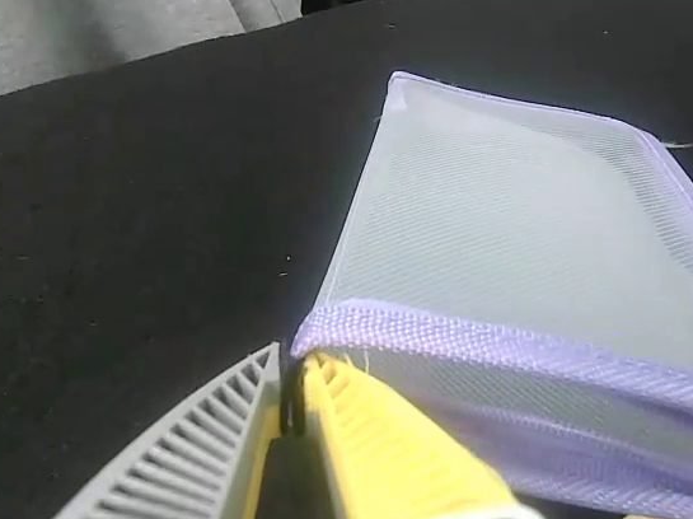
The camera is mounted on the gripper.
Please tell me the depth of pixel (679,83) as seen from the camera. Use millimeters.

352 mm

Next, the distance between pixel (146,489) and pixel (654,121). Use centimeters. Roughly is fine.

34 cm

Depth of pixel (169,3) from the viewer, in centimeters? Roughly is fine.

57 cm

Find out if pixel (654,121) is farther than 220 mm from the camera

yes

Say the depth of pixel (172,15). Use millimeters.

572 mm

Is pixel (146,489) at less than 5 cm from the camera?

no

